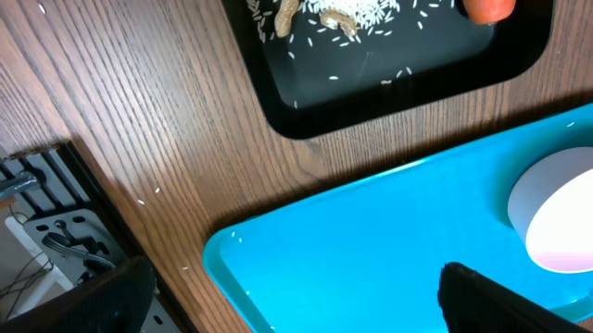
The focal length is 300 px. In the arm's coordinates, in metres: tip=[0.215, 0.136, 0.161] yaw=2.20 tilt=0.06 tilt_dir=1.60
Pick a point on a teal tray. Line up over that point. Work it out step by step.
Teal tray: pixel (326, 266)
Where the gripper would land: (287, 114)
Offset right in the image ≈ 0.042 m
Offset up in the image ≈ -0.177 m
Image right, in the arm's axes = (cos(yaw), sin(yaw)) = (cos(2.20), sin(2.20)) = (-0.589, 0.808)
Image up, in the arm's axes = (-sin(yaw), cos(yaw)) = (-0.808, -0.589)
Move = offset right × image right + offset up × image up = 0.042 × (-0.589, 0.808) + (-0.177) × (-0.808, -0.589) = (0.118, 0.138) m
Goal = tip + move = (0.215, 0.136) + (0.118, 0.138) = (0.333, 0.274) m
Distance to move = √(0.118² + 0.138²) = 0.182 m
Lined up before the move (within 0.02 m)? 0.182 ≥ 0.02, so no
